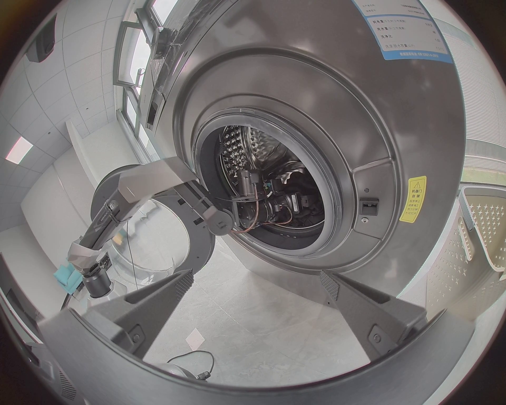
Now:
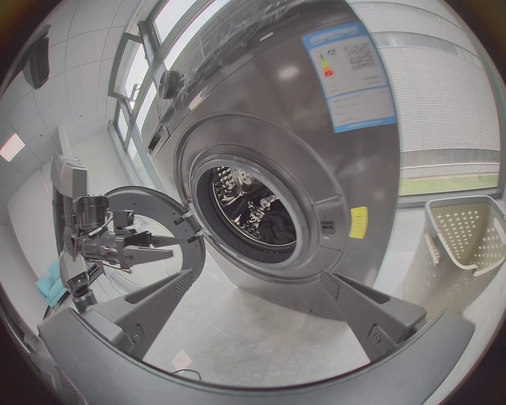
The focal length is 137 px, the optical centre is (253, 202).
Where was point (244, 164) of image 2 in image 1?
[257, 118]
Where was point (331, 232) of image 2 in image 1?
[373, 212]
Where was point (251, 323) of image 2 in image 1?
[262, 311]
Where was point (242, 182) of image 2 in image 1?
[255, 158]
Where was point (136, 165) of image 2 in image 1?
[149, 152]
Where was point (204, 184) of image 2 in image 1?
[210, 156]
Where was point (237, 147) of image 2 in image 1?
[244, 96]
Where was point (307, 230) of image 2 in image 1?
[341, 209]
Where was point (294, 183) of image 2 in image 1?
[326, 138]
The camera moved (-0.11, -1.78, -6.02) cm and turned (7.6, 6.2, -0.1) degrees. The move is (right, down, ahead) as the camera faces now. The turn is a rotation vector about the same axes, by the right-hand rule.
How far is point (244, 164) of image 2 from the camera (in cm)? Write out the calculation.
Match in image 1: (257, 118)
Lens distortion: too large to triangulate
Depth by eye: about 21.1 cm
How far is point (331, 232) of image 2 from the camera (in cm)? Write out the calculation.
Match in image 1: (373, 212)
Lens distortion: too large to triangulate
Depth by eye: about 19.5 cm
